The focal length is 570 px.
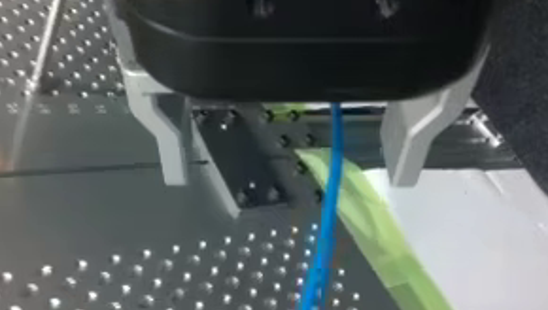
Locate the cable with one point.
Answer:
(324,218)

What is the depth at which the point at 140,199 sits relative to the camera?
0.373m

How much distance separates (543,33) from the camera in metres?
0.680

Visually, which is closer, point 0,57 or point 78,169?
point 78,169

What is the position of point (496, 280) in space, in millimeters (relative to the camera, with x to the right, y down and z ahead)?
(187, 106, 498)

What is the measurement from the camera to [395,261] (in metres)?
0.451

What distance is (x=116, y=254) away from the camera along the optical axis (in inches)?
13.23

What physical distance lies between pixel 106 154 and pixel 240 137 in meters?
0.115

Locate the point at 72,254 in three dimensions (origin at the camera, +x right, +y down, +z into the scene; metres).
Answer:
(-0.114, 0.056, 0.322)

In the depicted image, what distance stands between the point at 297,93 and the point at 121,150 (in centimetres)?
32.0

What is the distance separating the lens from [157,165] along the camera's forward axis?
40.4 cm

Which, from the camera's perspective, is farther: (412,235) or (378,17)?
(412,235)

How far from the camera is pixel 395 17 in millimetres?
82

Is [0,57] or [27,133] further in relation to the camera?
[0,57]

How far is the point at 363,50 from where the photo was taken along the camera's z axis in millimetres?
87

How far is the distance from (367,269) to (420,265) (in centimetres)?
5.8

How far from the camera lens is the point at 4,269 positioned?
0.977 feet

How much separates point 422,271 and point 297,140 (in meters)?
0.146
